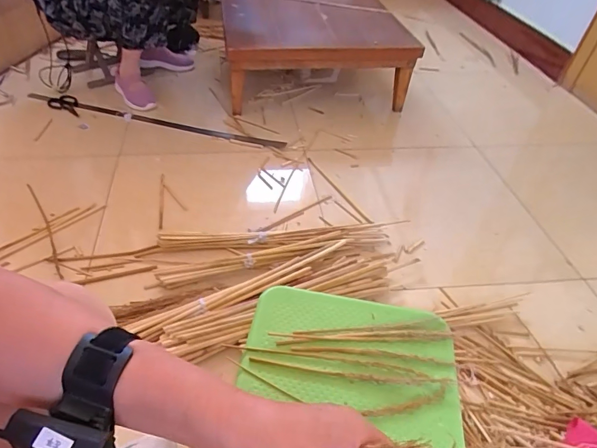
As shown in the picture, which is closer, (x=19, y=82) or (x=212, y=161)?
(x=212, y=161)

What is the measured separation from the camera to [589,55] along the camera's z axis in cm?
168.0

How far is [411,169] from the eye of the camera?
1.32 m

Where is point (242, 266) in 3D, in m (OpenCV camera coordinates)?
(-0.133, 0.099, 0.941)

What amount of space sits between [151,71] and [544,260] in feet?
5.11

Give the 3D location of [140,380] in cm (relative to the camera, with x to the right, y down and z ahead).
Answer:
(-10.1, 9.9, 24.7)

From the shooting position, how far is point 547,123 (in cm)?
161.2

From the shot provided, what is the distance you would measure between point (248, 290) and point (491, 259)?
0.61 m

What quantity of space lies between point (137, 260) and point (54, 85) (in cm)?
106.4

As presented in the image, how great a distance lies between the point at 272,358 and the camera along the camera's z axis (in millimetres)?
449

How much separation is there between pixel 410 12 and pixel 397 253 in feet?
5.99

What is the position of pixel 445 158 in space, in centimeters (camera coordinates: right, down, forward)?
(46.1, -20.4, 137.7)

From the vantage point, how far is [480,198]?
1195mm

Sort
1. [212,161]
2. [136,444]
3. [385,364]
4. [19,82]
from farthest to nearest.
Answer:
1. [19,82]
2. [212,161]
3. [136,444]
4. [385,364]

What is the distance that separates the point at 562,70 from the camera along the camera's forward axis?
5.969 feet

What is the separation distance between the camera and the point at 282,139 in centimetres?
140.0

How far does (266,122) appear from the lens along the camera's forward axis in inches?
58.92

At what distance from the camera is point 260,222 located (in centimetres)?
109.3

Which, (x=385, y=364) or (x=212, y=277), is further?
(x=212, y=277)

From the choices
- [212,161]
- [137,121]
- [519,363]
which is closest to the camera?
[519,363]

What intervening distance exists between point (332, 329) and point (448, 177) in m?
0.92

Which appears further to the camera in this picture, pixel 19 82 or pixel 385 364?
pixel 19 82

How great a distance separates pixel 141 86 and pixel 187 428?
152.1cm
